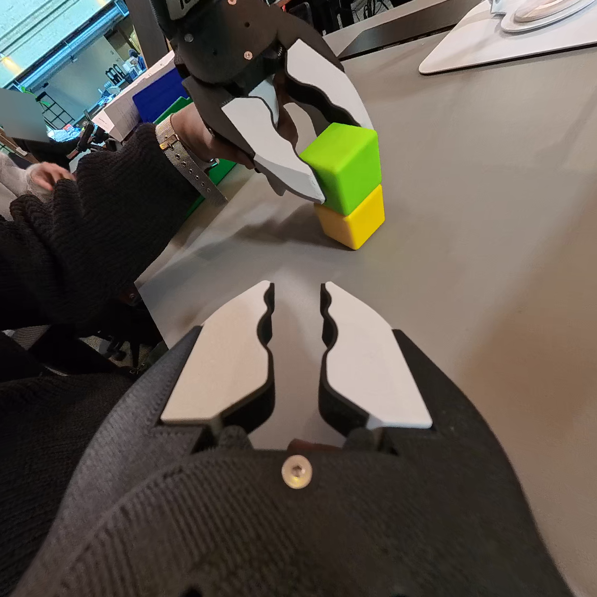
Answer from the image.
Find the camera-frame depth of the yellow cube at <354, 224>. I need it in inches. 7.8in
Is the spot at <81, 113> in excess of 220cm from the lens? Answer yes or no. yes
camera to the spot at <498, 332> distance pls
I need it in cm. 14.5cm
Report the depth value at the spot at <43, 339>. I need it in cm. 36.3cm
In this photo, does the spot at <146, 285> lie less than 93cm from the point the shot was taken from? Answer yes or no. yes
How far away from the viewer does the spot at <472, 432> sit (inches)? 2.4in
